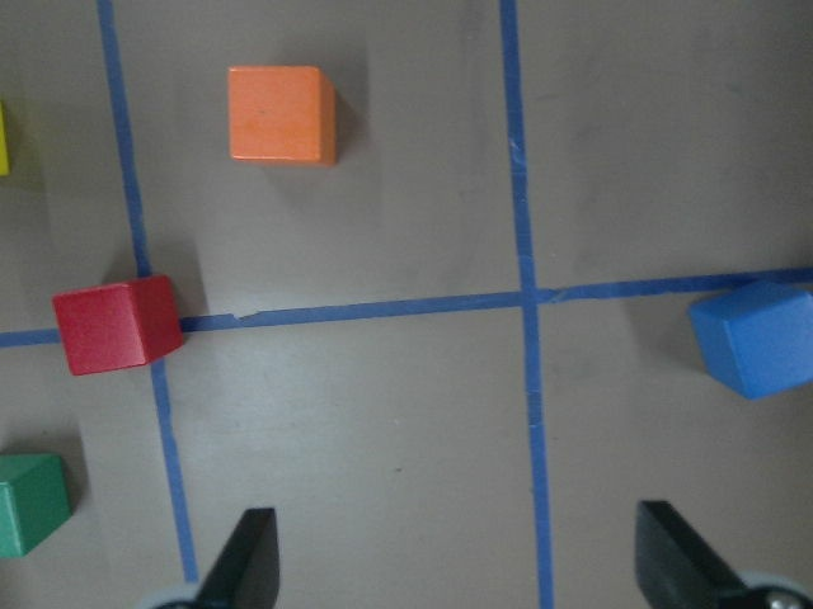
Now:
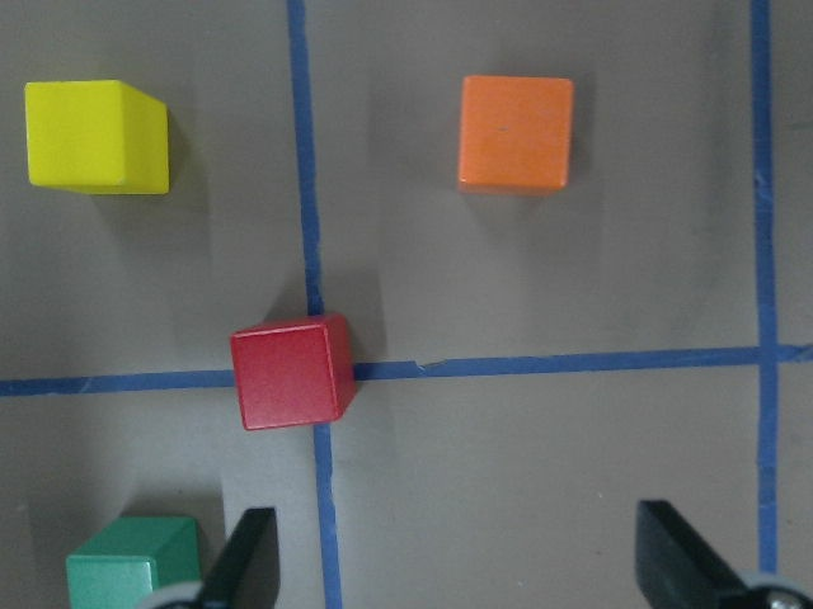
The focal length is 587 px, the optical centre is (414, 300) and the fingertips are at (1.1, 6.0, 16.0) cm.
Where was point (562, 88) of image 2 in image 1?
[310, 75]
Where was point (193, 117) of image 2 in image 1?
[24, 106]
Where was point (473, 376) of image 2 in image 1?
[283, 325]
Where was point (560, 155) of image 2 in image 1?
[314, 133]
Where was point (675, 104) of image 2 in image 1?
[437, 81]
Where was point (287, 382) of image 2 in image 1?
[102, 335]
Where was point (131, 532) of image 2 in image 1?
[1, 466]
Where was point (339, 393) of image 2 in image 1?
[151, 342]
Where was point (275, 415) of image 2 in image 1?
[95, 362]
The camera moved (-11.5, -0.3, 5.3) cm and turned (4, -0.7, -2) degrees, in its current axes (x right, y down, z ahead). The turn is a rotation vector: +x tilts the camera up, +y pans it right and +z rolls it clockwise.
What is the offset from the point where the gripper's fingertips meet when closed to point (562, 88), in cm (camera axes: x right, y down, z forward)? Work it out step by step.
Match in image 1: (310, 75)
Lens distortion: small
With the camera's turn undone = (310, 75) rotated by (-4, 0.7, 2) degrees = (327, 118)
Disparity in x = 327 - 562 = -235 px
Pixels from centre = 327 - 414 = -87 px
Depth = (focal length · move right - pixels from centre · move ahead) / disparity = (587 · (-11.5) - (-87) · 5.3) / (-235) = (-6750.5 - (-461.1)) / (-235) = -6289.4 / (-235) = 26.8 cm
Right of the camera = (x - centre x) · depth / focal length = (562 - 414) · 26.8 / 587 = 6.8 cm
Down from the camera = (y - centre y) · depth / focal length = (88 - 300) · 26.8 / 587 = -9.7 cm
Offset = (right, down, depth) - fingertips = (6.8, -9.7, 26.8) - (1.1, 6.0, 16.0) = (5.7, -15.7, 10.8) cm
Between the fingers? no
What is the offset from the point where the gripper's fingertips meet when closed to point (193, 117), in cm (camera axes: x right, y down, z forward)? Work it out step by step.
Match in image 1: (24, 106)
Lens distortion: small
With the camera's turn undone = (24, 106) rotated by (-4, 0.7, 2) degrees = (48, 139)
Disparity in x = 48 - 193 = -145 px
Pixels from centre = 48 - 414 = -366 px
Depth = (focal length · move right - pixels from centre · move ahead) / disparity = (587 · (-11.5) - (-366) · 5.3) / (-145) = (-6750.5 - (-1939.8)) / (-145) = -4810.7 / (-145) = 33.2 cm
Right of the camera = (x - centre x) · depth / focal length = (193 - 414) · 33.2 / 587 = -12.5 cm
Down from the camera = (y - centre y) · depth / focal length = (117 - 300) · 33.2 / 587 = -10.4 cm
Offset = (right, down, depth) - fingertips = (-12.5, -10.4, 33.2) - (1.1, 6.0, 16.0) = (-13.6, -16.4, 17.2) cm
Between the fingers? no
